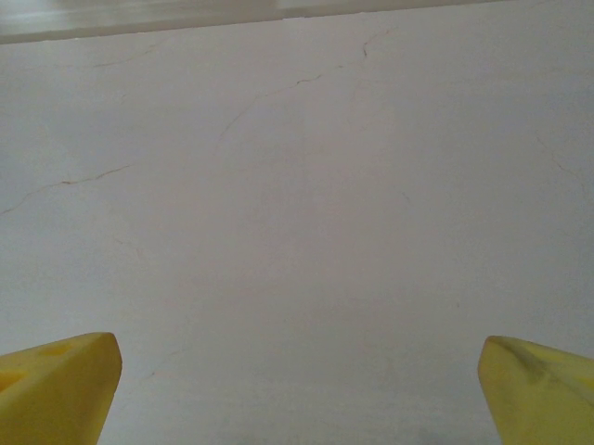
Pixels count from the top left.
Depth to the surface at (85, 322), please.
Around 18.3 cm
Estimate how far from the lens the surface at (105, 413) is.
Around 8.9 cm
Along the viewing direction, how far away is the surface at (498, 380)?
Around 8.6 cm
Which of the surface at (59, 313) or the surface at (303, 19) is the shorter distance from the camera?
The surface at (59, 313)
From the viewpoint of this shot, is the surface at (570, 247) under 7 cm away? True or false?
False
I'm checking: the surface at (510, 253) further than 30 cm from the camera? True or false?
False
